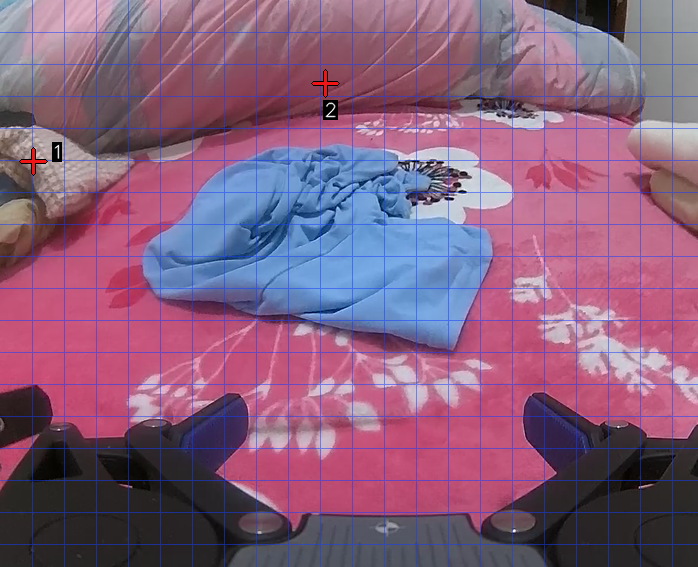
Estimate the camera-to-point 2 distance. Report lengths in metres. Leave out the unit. 0.654
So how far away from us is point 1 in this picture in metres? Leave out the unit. 0.390
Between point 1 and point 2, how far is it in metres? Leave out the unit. 0.455
